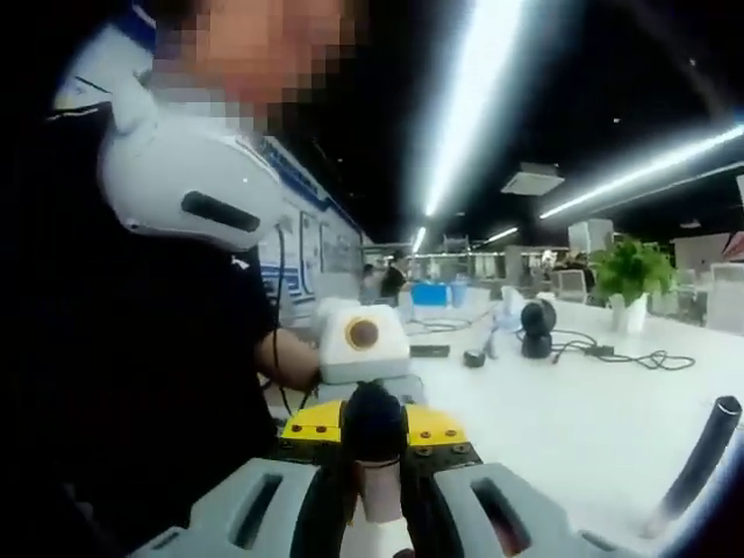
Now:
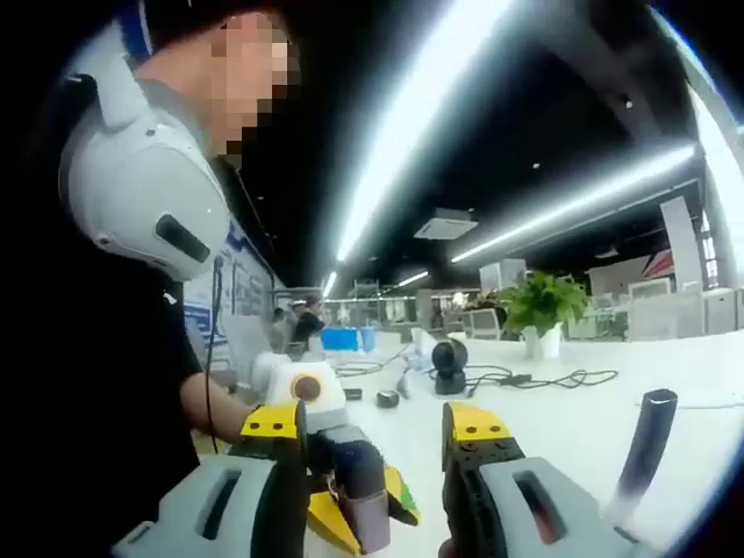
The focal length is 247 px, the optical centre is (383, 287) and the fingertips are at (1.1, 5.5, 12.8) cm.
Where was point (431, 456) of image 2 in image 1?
[509, 422]
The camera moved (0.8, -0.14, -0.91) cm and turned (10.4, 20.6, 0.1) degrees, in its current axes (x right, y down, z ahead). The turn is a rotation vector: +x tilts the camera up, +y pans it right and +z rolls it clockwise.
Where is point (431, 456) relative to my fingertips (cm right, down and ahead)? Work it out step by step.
Match in image 1: (509, 422)
Lens distortion: too large to triangulate
Depth ≈ 28.0 cm
Right of the camera ≈ 6.7 cm
Down from the camera ≈ 23.4 cm
Offset = (right, down, depth) - fingertips = (6.7, 23.4, 28.0) - (1.1, 5.5, 12.8) = (5.6, 17.9, 15.2) cm
Between the fingers? no
